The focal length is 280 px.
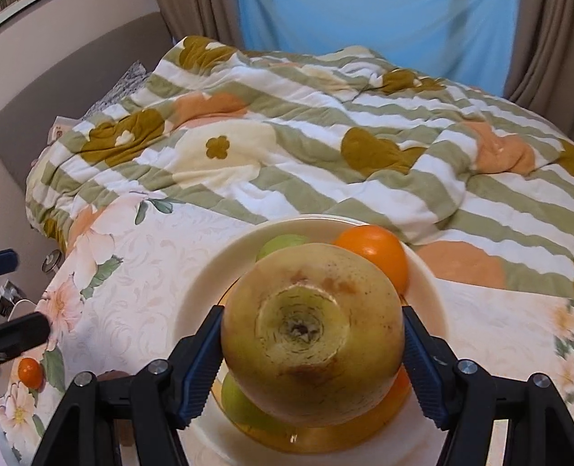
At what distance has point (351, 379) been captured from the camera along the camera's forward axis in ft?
0.225

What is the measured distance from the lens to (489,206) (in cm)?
47.9

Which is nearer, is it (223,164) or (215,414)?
(215,414)

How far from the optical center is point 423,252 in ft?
1.339

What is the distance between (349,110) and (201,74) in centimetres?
53.5

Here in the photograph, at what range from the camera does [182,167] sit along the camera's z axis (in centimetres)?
65.9

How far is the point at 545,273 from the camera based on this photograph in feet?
1.007

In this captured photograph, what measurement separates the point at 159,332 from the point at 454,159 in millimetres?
588

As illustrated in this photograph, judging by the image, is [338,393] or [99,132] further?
[99,132]

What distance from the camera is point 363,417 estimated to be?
6.06 inches

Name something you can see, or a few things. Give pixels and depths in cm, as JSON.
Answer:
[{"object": "large yellow pomegranate", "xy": [313, 333], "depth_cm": 7.5}, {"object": "cream bowl", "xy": [201, 292], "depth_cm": 21.3}]

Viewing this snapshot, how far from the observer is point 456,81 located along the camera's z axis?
0.980 m

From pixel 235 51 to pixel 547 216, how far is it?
1.037m

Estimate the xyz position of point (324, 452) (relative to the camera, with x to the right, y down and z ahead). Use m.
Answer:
(0.022, 0.146, 0.142)

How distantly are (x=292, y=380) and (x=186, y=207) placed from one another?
298 millimetres

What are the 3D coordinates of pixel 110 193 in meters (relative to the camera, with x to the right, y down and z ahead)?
(-0.512, -0.116, 0.684)

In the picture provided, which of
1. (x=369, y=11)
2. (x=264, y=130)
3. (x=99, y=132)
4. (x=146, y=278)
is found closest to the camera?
(x=146, y=278)

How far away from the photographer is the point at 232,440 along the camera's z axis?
0.144m
